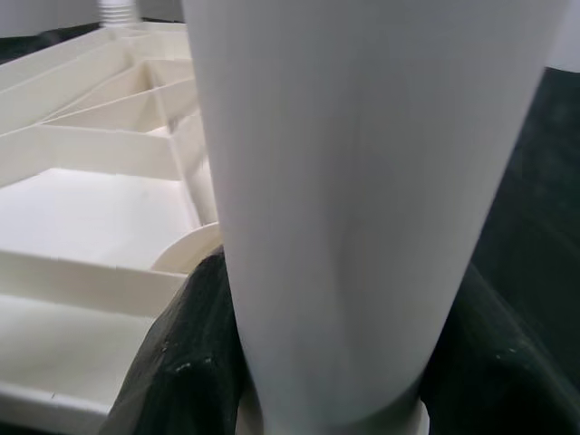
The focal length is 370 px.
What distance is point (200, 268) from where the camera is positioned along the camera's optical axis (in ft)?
0.22

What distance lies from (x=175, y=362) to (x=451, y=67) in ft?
0.18

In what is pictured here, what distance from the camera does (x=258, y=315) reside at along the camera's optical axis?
5.6 cm

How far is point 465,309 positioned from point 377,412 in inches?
0.87

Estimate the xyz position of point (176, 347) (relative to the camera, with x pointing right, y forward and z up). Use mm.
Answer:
(-18, 56, -21)

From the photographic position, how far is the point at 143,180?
288 millimetres

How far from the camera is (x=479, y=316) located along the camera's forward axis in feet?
0.19

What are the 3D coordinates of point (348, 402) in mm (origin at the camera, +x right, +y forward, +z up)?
(9, 58, -30)

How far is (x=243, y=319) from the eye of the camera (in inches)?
2.34

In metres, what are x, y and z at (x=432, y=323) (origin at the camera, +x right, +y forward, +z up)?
(0.021, 0.056, -0.017)

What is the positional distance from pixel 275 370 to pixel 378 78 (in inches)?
1.80

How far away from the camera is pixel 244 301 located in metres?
0.06

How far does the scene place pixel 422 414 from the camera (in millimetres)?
67

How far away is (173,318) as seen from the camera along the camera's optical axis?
0.197 feet

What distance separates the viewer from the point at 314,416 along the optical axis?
0.06m

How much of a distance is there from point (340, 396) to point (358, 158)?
3.7 centimetres
